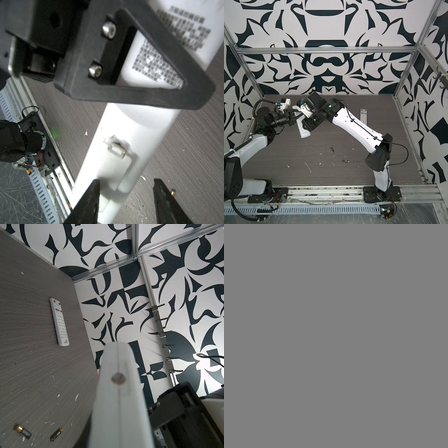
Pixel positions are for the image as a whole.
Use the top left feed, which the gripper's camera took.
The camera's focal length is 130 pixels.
**Question:** how much the gripper must go left-right, up-down and front-back for touching the printed label @ x=160, y=63 (millimeters)?
**Answer:** Right: 21 mm, then up: 79 mm, then forward: 18 mm.

